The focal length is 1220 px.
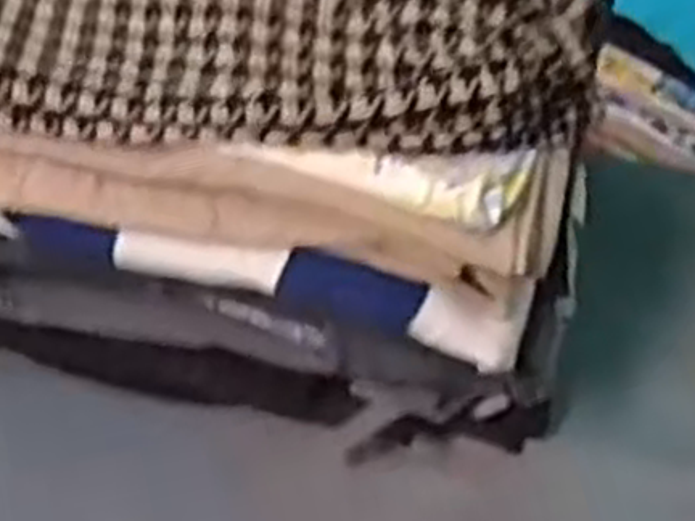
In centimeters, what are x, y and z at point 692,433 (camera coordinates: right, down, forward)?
(17.6, 8.8, 64.0)

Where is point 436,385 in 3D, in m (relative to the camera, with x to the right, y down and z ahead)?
(0.037, 0.052, 0.516)

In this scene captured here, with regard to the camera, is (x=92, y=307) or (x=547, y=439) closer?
(x=92, y=307)

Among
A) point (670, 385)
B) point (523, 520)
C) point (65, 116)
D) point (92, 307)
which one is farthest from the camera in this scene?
point (670, 385)

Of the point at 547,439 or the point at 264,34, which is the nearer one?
the point at 264,34

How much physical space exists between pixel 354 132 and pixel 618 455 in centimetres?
27.5

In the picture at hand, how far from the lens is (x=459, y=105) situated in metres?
0.445

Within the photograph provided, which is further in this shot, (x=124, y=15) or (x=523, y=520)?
(x=523, y=520)

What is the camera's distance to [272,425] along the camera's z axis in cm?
58.4

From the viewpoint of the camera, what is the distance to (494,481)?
1.962 feet

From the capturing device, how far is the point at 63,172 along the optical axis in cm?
45.0

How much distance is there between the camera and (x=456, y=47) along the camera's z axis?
0.477 metres

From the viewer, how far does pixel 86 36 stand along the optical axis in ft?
1.518

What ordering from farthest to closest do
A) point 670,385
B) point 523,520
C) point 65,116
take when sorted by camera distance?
point 670,385 → point 523,520 → point 65,116

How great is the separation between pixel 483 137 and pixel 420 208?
0.041 m

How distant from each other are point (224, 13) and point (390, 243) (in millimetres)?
111

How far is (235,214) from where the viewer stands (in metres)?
0.456

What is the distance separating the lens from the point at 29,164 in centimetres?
44.9

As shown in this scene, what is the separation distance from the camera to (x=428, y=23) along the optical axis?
482mm

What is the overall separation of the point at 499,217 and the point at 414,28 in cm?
8.9

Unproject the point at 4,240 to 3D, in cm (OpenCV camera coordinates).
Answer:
(-13.5, -0.8, 47.1)

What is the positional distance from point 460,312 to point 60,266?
160 millimetres

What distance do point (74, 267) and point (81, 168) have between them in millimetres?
54
